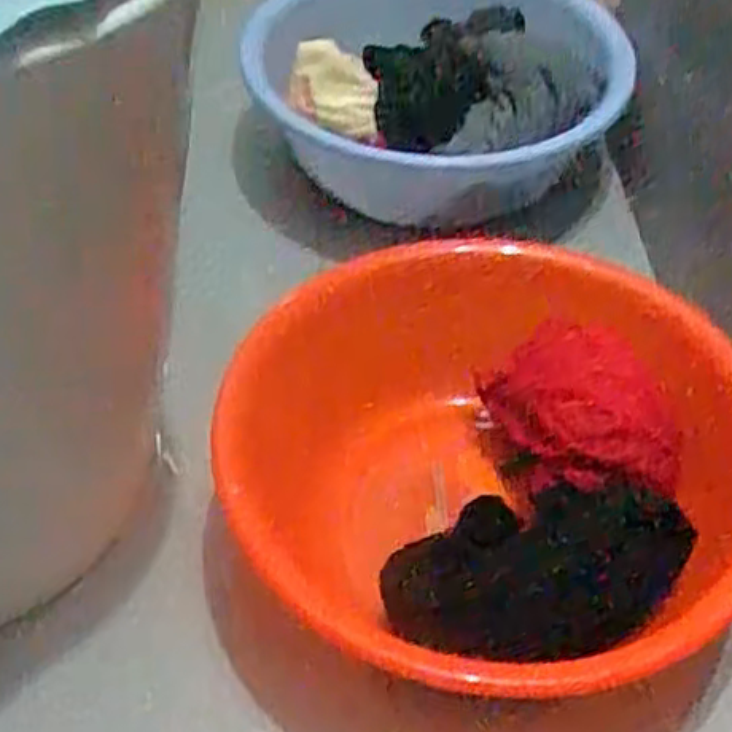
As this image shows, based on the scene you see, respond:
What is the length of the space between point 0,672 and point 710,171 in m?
0.74

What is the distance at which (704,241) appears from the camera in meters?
1.01

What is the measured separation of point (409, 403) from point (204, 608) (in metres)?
0.22

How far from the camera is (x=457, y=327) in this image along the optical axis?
0.77 meters

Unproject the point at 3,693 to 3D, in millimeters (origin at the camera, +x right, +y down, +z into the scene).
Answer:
(-226, 204, 636)

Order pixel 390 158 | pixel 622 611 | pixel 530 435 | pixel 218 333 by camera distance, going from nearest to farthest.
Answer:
pixel 622 611 → pixel 530 435 → pixel 390 158 → pixel 218 333

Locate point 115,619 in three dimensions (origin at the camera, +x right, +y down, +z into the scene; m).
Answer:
(-0.161, 0.163, 0.658)

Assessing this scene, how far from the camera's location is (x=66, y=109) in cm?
47.9

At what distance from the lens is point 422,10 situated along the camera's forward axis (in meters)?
1.06

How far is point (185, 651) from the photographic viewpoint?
662 mm

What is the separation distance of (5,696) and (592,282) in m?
0.47

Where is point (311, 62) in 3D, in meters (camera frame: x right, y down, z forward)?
(-0.047, -0.258, 0.903)

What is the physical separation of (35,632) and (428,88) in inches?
22.29

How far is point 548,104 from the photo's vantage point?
34.93 inches

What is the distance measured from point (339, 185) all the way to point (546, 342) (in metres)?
0.26

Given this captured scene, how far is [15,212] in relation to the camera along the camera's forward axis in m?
0.54

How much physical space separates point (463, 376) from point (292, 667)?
0.813 feet

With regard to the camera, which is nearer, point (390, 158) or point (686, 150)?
point (390, 158)

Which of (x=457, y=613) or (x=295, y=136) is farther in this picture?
(x=295, y=136)

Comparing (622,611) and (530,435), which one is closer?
(622,611)

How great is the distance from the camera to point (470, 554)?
0.64 meters

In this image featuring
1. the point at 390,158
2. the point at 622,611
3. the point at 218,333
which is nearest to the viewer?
the point at 622,611

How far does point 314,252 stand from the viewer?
36.09 inches
